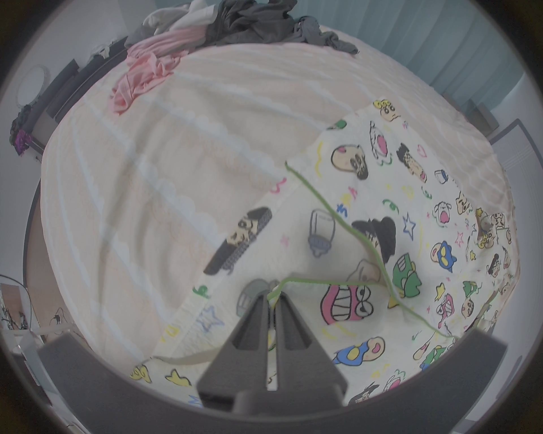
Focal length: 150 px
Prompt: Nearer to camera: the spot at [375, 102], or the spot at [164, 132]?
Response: spot at [164, 132]

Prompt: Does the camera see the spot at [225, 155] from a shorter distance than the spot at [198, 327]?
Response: No

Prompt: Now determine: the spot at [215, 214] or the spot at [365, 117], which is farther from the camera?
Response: spot at [365, 117]

